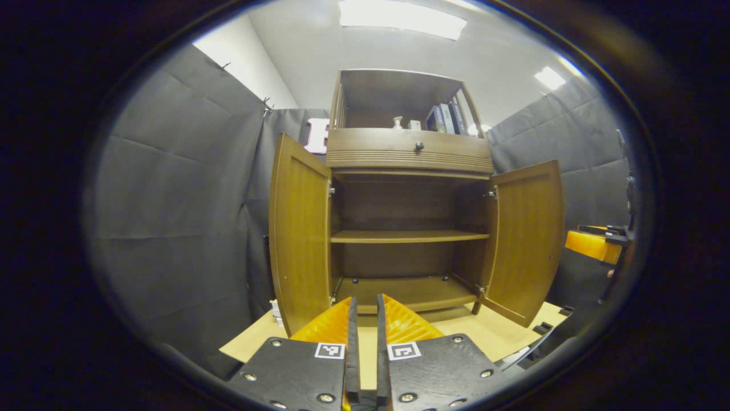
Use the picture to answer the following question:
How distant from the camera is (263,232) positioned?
3.392ft

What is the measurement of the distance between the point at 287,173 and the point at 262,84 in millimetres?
2027

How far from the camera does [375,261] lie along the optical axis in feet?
3.05

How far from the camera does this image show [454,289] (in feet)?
2.26

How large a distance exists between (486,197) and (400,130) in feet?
1.44

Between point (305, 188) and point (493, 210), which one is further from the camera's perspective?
point (493, 210)

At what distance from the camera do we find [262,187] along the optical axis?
107.7 centimetres

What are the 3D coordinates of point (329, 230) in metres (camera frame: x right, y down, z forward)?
(-0.111, 0.084, 0.585)

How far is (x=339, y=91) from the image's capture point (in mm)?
675

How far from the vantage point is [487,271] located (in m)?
0.53

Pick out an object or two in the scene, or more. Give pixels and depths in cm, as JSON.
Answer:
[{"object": "bottom shelf", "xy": [405, 288], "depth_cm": 77.3}, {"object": "small dark knob", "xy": [419, 146], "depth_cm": 55.4}, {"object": "small pale bottle", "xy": [397, 121], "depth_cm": 82.8}]

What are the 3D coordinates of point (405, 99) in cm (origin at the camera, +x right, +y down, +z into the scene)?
(24.4, -71.6, 86.7)

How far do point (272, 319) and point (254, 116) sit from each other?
150.7 centimetres

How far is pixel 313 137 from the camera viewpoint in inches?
49.52

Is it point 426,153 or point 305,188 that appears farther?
point 426,153

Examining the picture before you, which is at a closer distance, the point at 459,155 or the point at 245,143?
the point at 459,155

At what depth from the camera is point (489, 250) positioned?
1.797 ft

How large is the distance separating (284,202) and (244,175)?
96.0 cm
